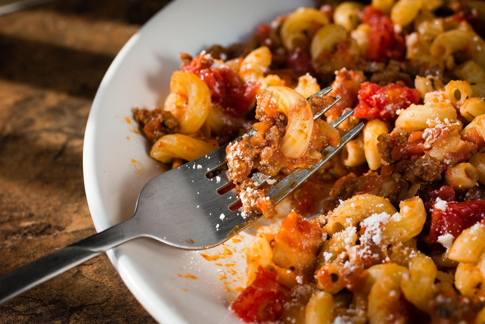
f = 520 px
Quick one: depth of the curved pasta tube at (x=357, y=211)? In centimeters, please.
Roughly 14.6 cm from the viewpoint.

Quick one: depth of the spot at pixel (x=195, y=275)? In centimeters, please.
Roughly 14.2 cm from the viewpoint.

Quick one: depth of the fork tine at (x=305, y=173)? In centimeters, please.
Roughly 15.8 cm from the viewpoint.

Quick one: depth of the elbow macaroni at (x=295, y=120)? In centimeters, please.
Roughly 14.9 cm from the viewpoint.

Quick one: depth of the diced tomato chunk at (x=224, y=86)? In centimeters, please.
Roughly 18.3 cm from the viewpoint.

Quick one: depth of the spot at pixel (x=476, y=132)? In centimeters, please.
Roughly 15.1 cm from the viewpoint.

